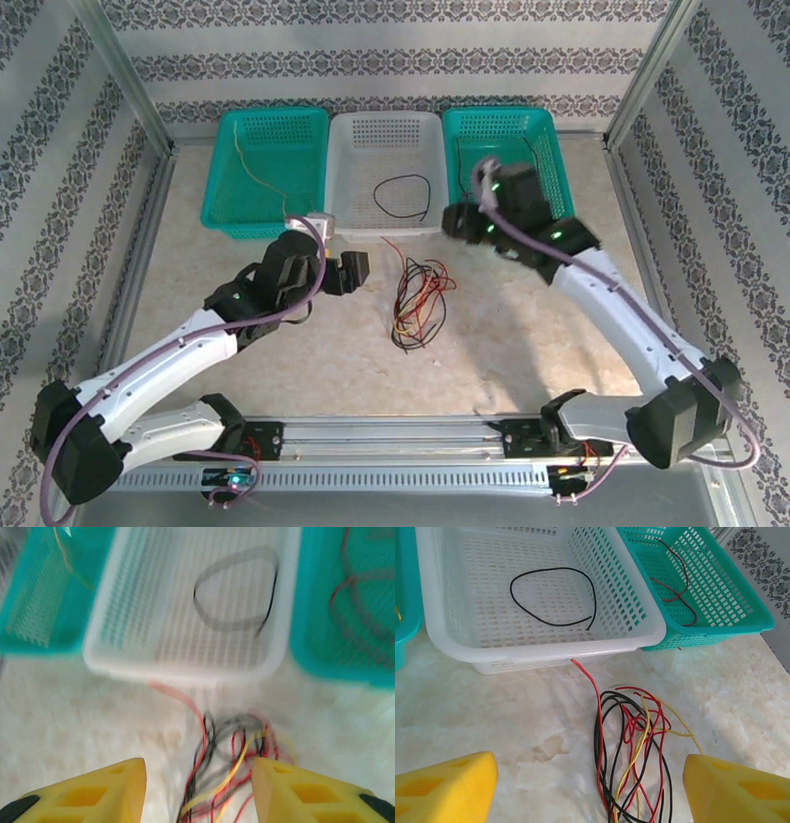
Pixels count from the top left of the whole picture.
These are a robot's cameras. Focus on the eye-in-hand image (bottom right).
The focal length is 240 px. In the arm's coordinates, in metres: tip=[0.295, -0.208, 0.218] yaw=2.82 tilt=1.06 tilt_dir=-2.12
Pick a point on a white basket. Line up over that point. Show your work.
White basket: at (654, 632)
Going straight down, the gripper lands at: (517, 804)
Error right in the image ≈ 0.123 m
Error up in the image ≈ 0.188 m
Image right, in the arm's axes = (cos(yaw), sin(yaw)) = (cos(2.82), sin(2.82)) = (-0.949, 0.316)
Image up, in the arm's axes = (-sin(yaw), cos(yaw)) = (-0.316, -0.949)
Move = error right × image right + error up × image up = 0.123 × (-0.949, 0.316) + 0.188 × (-0.316, -0.949) = (-0.176, -0.140) m
New position = tip + move = (0.295, -0.208) + (-0.176, -0.140) = (0.119, -0.348) m
Length of the move = √((-0.176)² + (-0.140)²) = 0.225 m
Lined up before the move (within 0.02 m)? 0.225 ≥ 0.02, so no
